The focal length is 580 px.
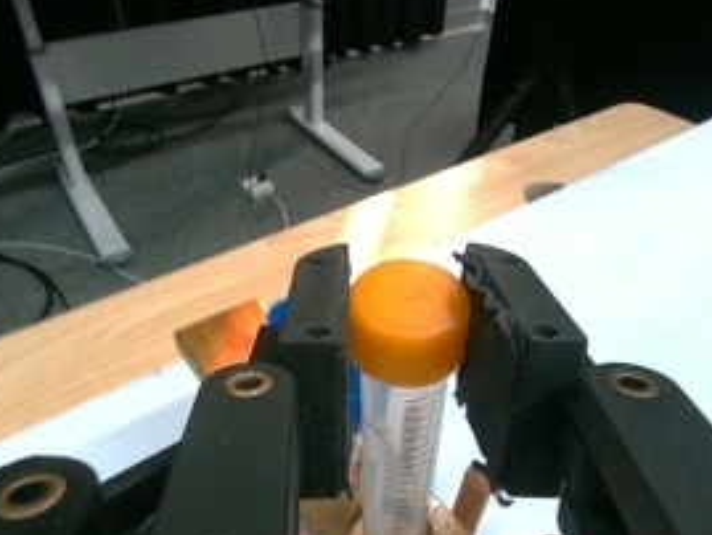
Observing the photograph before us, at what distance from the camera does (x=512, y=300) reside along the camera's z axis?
8.1 centimetres

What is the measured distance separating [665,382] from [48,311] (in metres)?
1.357

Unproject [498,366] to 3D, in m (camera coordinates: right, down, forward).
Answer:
(0.020, 0.014, 0.079)

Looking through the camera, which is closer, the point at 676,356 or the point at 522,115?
the point at 676,356

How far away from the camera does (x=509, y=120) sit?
5.099 ft

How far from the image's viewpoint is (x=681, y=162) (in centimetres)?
50.2

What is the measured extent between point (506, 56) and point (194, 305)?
1.320 metres

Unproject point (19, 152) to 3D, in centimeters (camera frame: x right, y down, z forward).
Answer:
(-101.1, -34.6, 171.7)

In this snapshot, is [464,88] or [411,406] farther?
[464,88]

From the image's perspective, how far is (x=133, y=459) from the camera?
0.263 m

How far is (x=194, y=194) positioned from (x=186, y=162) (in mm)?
185

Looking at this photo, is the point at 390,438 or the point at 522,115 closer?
the point at 390,438

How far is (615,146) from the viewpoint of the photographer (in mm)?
564

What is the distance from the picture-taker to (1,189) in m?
1.579

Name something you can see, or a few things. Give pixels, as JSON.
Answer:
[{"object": "clear graduated tube", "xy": [406, 406]}]

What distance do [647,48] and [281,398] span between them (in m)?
1.374

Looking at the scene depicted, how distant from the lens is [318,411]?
0.076 meters

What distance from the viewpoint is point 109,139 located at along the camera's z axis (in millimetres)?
1800
